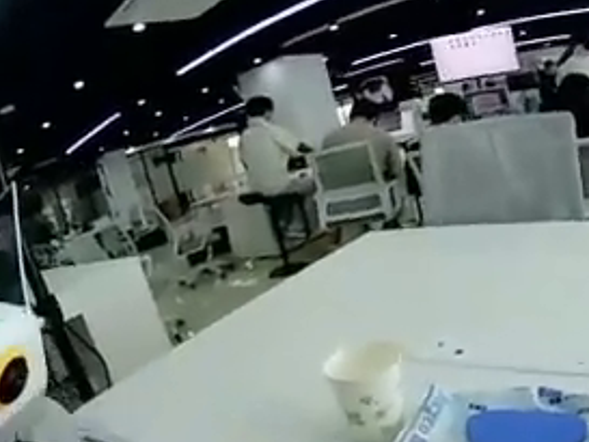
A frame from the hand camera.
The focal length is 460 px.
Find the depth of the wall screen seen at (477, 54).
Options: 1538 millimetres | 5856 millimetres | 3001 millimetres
3001 millimetres
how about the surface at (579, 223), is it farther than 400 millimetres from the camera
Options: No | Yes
Yes
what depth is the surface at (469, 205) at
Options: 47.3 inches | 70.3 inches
47.3 inches
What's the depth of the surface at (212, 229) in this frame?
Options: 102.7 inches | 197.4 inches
197.4 inches
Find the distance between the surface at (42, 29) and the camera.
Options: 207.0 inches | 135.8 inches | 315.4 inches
135.8 inches
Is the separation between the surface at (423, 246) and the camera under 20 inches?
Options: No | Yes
No
